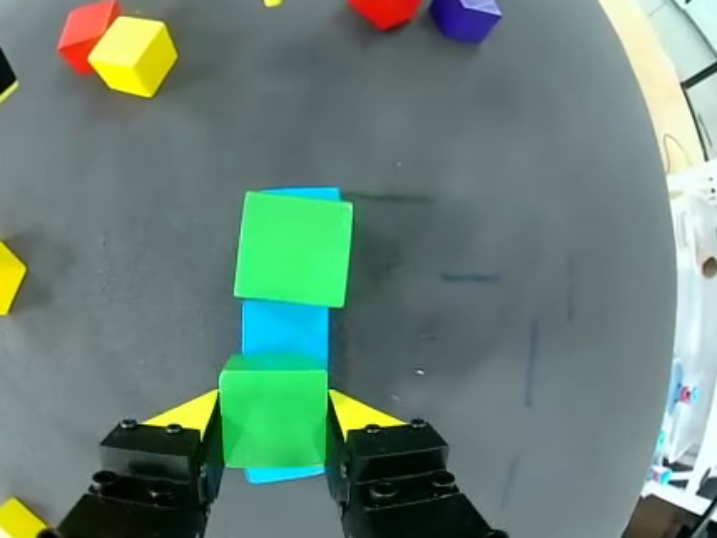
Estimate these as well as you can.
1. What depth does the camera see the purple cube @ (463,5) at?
approx. 15.5 cm
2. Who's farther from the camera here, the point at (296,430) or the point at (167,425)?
the point at (296,430)
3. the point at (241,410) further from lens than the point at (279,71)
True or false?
false
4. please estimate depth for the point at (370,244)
approx. 16.1 cm
